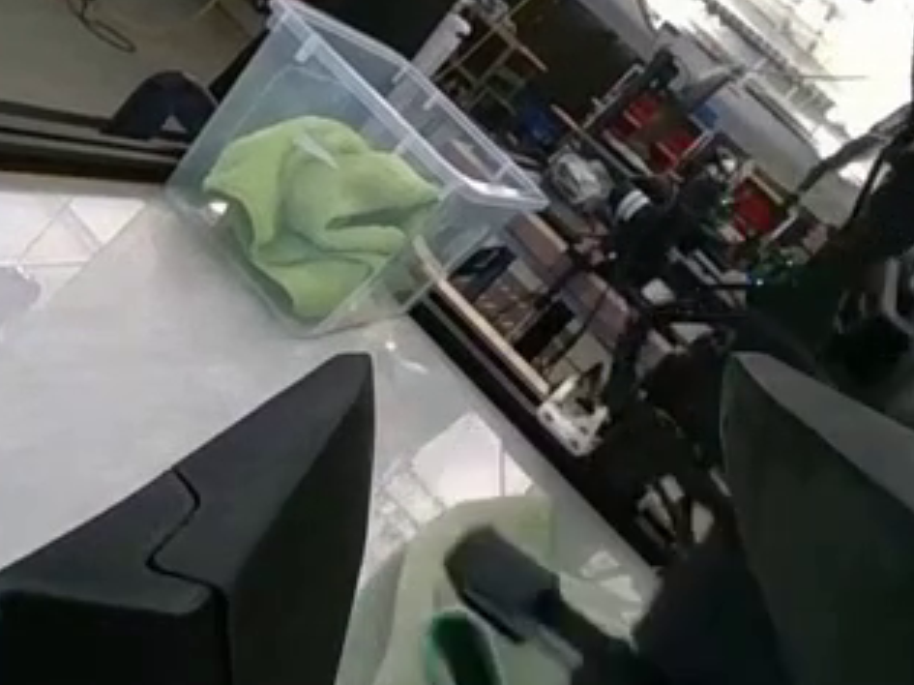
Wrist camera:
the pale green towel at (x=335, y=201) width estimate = 11 cm.
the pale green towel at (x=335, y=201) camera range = 60 cm.
